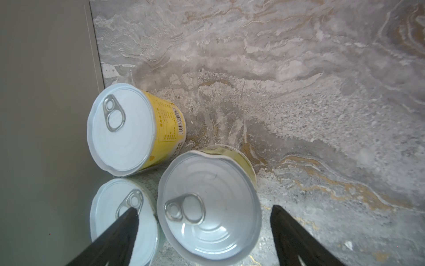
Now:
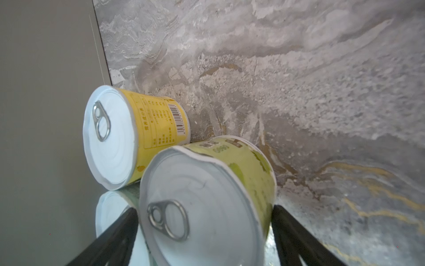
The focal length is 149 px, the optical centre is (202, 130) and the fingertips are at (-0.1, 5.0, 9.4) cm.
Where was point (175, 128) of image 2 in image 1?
[177, 128]
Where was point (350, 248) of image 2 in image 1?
[296, 212]
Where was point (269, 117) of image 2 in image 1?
[251, 123]
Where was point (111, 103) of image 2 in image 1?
[128, 99]
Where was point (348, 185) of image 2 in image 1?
[297, 170]
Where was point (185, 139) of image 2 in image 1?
[183, 138]
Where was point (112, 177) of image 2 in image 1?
[118, 165]
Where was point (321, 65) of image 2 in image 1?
[285, 93]
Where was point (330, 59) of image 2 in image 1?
[290, 89]
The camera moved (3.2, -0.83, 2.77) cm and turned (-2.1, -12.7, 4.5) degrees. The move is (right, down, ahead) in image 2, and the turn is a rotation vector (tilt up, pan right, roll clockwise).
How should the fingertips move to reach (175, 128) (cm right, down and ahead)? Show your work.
Match in image 1: (177, 128)
Lens distortion: small
Without the rotation = (177, 128) rotated by (2.1, 12.7, -4.5) degrees = (210, 123)
Disparity in x = 210 - 175 = 35 px
Pixels from centre = 210 - 202 = 8 px
Depth = (focal length * move right - pixels from centre * move ahead) / disparity = (149 * 3.2 - 8 * 2.77) / 35 = (476.8 - 22.16) / 35 = 454.64 / 35 = 13.0 cm
Right of the camera = (x - centre x) * depth / focal length = (175 - 202) * 13.0 / 149 = -2.4 cm
Down from the camera = (y - centre y) * depth / focal length = (128 - 130) * 13.0 / 149 = -0.2 cm
Offset = (right, down, depth) - fingertips = (-2.4, -0.2, 13.0) - (-0.1, 5.0, 9.4) = (-2.3, -5.2, 3.6) cm
Between the fingers? no
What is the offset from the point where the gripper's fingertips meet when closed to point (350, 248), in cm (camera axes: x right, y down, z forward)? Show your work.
Match in image 1: (296, 212)
Lens distortion: small
Without the rotation = (296, 212) rotated by (2.1, 12.7, -4.5) degrees = (356, 210)
Disparity in y = 210 - 248 = -38 px
Pixels from centre = 210 - 130 = 80 px
Depth = (focal length * move down - pixels from centre * move ahead) / disparity = (149 * (-0.83) - 80 * 2.77) / (-38) = (-123.67 - 221.6) / (-38) = -345.27 / (-38) = 9.1 cm
Right of the camera: about 9.1 cm
Down from the camera: about 6.8 cm
Offset = (right, down, depth) - fingertips = (9.1, 6.8, 9.1) - (-0.1, 5.0, 9.4) = (9.2, 1.8, -0.3) cm
Between the fingers? no
